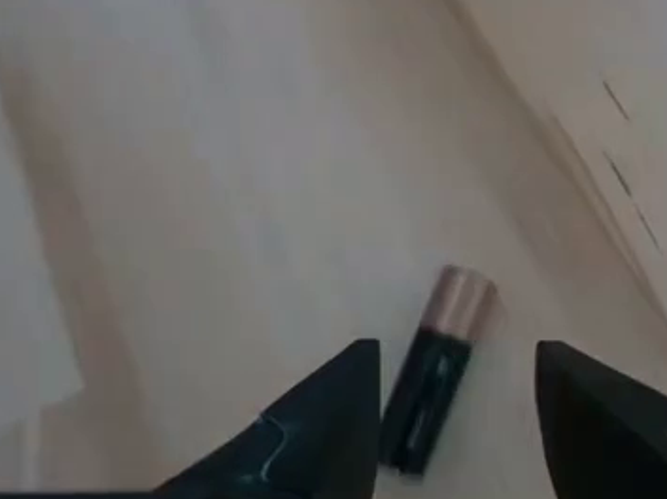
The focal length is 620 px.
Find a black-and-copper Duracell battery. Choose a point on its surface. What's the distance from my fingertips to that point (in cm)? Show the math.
Where the fingertips would meet: pixel (456, 365), depth ≈ 10.9 cm
Black-and-copper Duracell battery: pixel (463, 293), depth ≈ 14.3 cm
Ahead = object depth - fingertip depth = 14.3 - 10.9 = 3.4 cm
Right of the fingertips ≈ 0.5 cm
Down from the fingertips ≈ -1.1 cm
Total distance = sqrt(ahead^2 + right^2 + down^2) = sqrt(3.4^2 + 0.5^2 + (-1.1)^2) = 3.6 cm
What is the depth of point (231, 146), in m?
0.17
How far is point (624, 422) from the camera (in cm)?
7.2
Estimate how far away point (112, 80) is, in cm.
18.6
